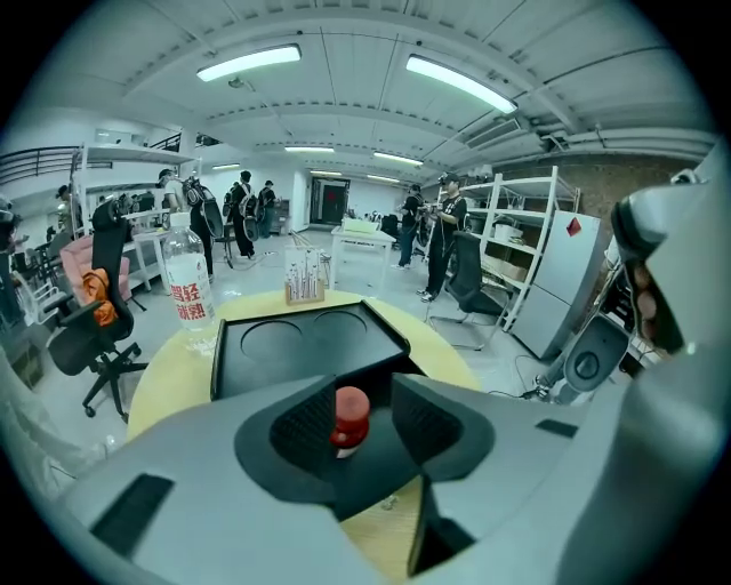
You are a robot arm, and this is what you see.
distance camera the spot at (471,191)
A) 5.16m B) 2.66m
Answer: B)
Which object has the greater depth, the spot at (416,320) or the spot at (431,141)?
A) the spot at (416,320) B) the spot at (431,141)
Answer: B)
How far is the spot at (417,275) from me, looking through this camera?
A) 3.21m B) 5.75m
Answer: A)
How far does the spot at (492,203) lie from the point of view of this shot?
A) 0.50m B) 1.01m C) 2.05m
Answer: C)
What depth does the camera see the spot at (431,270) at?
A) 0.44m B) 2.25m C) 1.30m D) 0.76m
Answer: B)
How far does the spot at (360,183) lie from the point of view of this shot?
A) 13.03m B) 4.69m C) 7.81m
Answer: B)
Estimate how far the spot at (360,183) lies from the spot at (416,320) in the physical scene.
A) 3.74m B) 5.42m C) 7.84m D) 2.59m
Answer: B)
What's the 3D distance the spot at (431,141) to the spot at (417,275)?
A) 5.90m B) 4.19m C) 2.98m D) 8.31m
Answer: C)
